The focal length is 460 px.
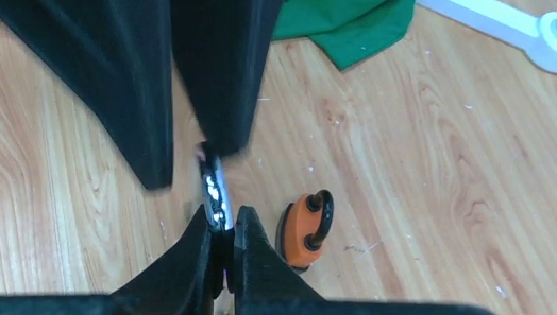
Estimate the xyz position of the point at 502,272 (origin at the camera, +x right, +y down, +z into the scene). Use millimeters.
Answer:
(171, 88, 360)

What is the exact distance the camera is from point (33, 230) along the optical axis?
0.909 feet

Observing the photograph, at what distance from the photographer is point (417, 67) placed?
43.1cm

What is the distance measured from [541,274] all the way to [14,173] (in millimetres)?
397

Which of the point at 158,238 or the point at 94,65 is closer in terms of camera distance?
the point at 94,65

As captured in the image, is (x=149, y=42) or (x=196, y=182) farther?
(x=196, y=182)

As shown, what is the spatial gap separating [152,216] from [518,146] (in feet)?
1.069

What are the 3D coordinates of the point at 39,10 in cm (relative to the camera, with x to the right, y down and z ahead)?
(-6.0, -3.7, 11.1)

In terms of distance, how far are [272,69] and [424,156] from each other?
5.75 inches

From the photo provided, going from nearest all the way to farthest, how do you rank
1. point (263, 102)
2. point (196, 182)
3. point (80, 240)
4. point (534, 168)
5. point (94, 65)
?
point (94, 65), point (80, 240), point (196, 182), point (263, 102), point (534, 168)

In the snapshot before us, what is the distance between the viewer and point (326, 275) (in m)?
0.319

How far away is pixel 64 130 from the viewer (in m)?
0.310

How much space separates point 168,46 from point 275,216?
9.34 inches

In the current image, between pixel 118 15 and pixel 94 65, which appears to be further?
pixel 94 65

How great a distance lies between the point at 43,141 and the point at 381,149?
25.6 centimetres

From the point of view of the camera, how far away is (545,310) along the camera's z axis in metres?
0.356

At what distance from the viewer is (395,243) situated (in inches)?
13.59

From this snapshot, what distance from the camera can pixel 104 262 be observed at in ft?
0.922

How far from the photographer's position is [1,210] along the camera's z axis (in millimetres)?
276

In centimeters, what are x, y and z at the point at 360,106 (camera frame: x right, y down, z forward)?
(6.9, -4.3, 39.3)

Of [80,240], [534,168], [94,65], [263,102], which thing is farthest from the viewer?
[534,168]

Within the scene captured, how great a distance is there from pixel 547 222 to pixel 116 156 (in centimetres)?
35.2

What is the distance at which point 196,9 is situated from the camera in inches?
4.98
